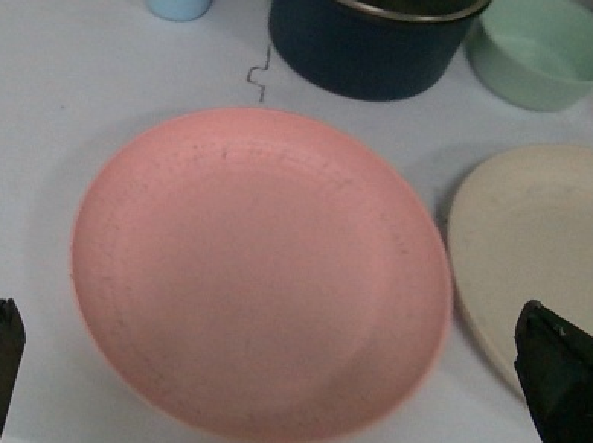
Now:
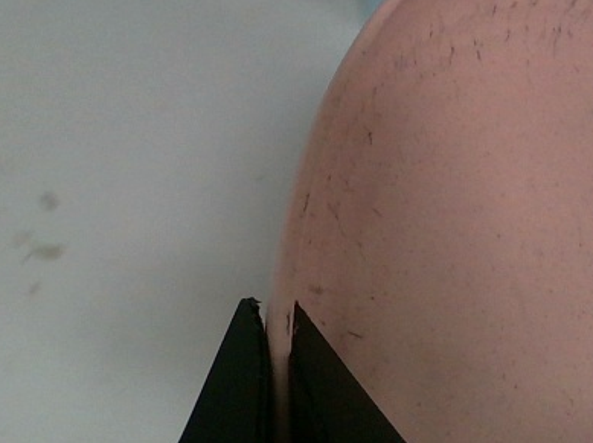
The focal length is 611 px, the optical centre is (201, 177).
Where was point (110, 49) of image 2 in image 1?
out of view
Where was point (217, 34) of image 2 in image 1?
[31, 15]
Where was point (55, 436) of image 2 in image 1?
out of view
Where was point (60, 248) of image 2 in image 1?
out of view
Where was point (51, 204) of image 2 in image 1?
out of view
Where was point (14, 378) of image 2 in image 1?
out of view
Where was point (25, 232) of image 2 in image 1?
out of view
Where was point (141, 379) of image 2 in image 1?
out of view
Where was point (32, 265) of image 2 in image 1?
out of view
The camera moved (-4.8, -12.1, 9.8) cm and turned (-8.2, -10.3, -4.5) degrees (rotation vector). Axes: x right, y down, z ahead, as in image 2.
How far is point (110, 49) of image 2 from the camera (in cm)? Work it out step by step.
Same point in image 1: out of view, so can't triangulate
Depth ~ 39.9 cm
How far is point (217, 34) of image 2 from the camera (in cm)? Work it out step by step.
Same point in image 1: (31, 15)
Lens distortion: small
Corrected for the turn = (31, 15) rotated by (8.2, 10.3, 4.5) degrees = (156, -85)
Parallax in y = -85 - 34 = -119 px
Pixels from centre = -85 - 177 = -262 px
Depth = (focal length * move down - pixels from centre * move ahead) / parallax = (611 * (-12.1) - (-262) * 9.8) / (-119) = (-7393.1 - (-2567.6)) / (-119) = -4825.5 / (-119) = 40.6 cm
